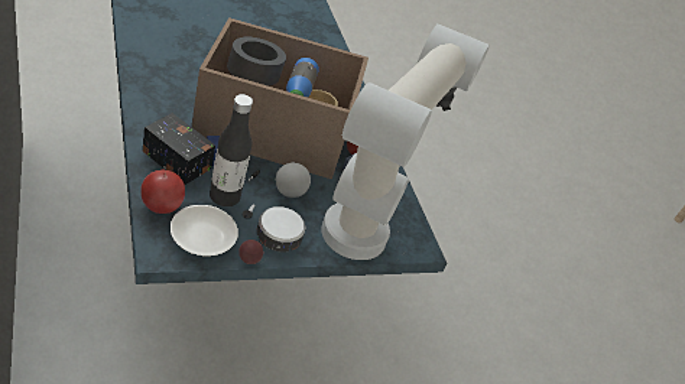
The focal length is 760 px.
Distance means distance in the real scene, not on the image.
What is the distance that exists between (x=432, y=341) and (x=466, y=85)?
3.474 ft

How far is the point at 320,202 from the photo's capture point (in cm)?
146.8

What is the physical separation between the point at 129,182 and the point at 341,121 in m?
0.41

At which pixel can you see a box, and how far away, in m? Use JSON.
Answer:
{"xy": [178, 147], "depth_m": 1.387}

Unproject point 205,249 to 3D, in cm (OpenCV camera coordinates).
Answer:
(-23.8, 10.0, 131.0)

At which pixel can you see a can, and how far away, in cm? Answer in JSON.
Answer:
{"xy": [281, 228], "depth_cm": 134.6}

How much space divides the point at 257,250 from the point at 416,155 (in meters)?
1.64

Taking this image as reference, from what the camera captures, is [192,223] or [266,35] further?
[266,35]

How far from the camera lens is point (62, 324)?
6.476ft

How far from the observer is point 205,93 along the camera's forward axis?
143.3 cm

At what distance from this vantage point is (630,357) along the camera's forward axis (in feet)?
7.91

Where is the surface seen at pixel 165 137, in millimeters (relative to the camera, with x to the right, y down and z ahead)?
(-333, -102, 1397)

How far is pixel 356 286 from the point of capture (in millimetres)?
2334

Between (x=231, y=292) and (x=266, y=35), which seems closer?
(x=266, y=35)

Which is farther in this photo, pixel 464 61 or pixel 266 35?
pixel 266 35

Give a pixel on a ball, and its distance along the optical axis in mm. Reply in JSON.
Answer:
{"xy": [292, 179], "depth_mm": 1412}

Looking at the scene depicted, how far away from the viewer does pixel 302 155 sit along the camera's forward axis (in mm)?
1495

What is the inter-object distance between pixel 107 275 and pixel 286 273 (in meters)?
0.98

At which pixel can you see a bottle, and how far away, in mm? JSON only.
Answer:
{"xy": [302, 77], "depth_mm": 1482}

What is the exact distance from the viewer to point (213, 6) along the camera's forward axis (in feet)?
6.16

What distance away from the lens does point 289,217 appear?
4.500 feet
